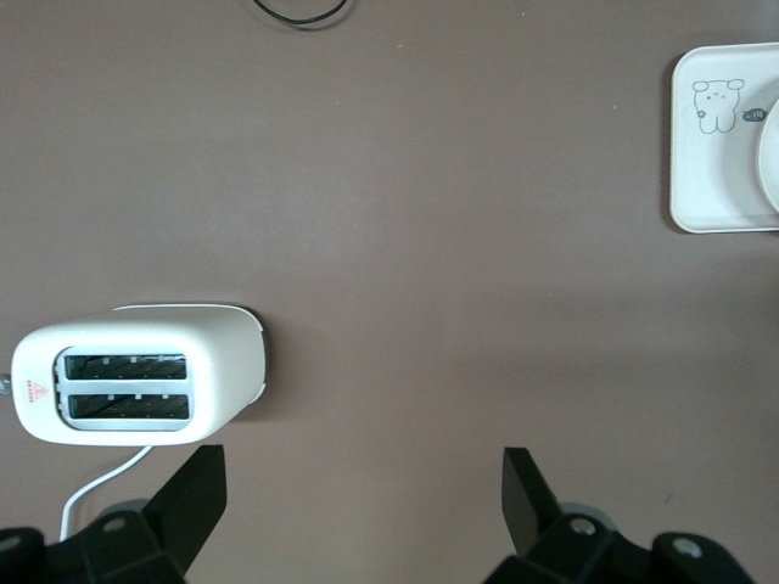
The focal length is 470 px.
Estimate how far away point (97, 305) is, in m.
0.624
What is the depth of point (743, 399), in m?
0.600
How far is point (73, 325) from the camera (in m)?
0.476
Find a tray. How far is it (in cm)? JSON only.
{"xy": [723, 85], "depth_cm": 56.9}
